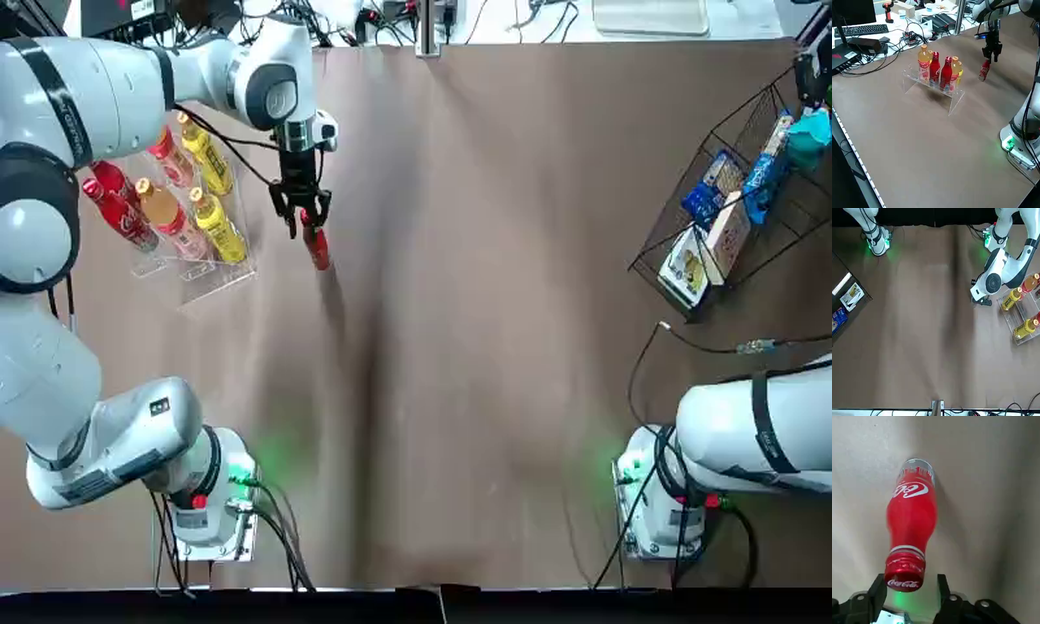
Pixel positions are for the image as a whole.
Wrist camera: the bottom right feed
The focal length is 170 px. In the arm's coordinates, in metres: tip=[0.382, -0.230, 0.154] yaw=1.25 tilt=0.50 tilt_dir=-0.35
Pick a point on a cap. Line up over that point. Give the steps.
Cap: pixel (905, 577)
Where the gripper would land: (919, 499)
Offset right in the image ≈ -0.001 m
Offset up in the image ≈ 0.040 m, ignoring height (the point only appears below the landing spot because of the viewpoint)
Image right, in the arm's axes = (cos(yaw), sin(yaw)) = (cos(1.25), sin(1.25)) = (0.315, 0.949)
Image up, in the arm's axes = (-sin(yaw), cos(yaw)) = (-0.949, 0.315)
Move = offset right × image right + offset up × image up = -0.001 × (0.315, 0.949) + 0.040 × (-0.949, 0.315) = (-0.038, 0.012) m
Goal = tip + move = (0.382, -0.230) + (-0.038, 0.012) = (0.344, -0.218) m
Length of the move = √((-0.038)² + 0.012²) = 0.040 m
Already lined up (within 0.02 m)? 0.040 ≥ 0.02, so no
